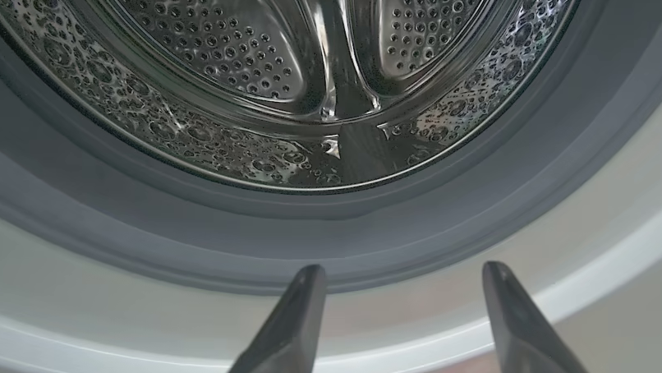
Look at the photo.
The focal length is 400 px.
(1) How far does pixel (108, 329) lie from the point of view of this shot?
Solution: approx. 23.3 centimeters
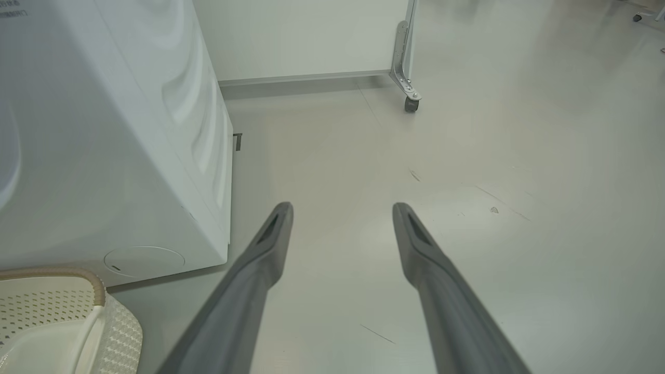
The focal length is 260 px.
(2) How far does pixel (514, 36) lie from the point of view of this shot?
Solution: approx. 142.0 centimeters
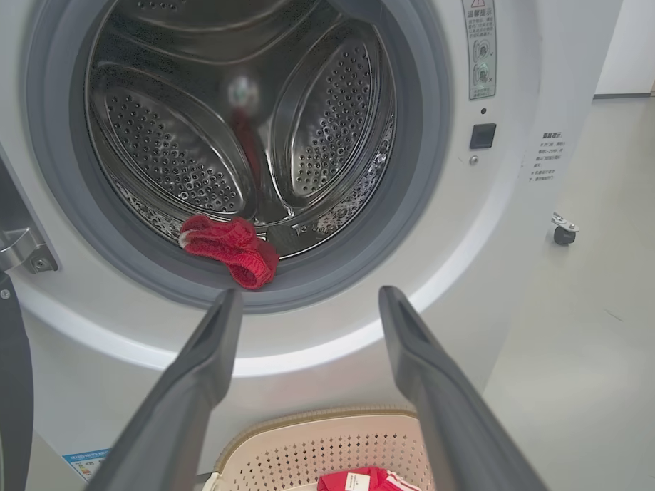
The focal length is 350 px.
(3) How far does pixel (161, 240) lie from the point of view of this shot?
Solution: approx. 32.5 centimeters
